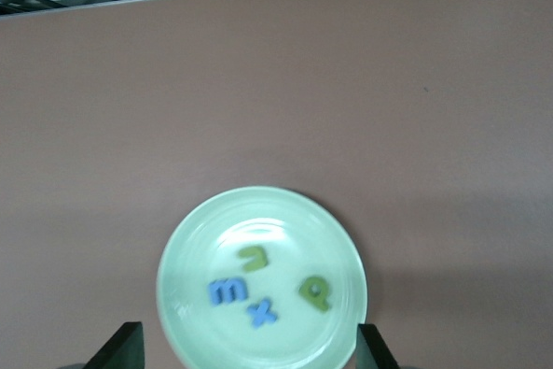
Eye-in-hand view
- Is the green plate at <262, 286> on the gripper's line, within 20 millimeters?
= No.
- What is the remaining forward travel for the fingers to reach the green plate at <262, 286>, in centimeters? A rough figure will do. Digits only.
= 19
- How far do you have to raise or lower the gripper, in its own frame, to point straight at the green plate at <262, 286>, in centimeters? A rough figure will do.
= down 3
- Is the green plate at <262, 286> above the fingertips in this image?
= Yes.
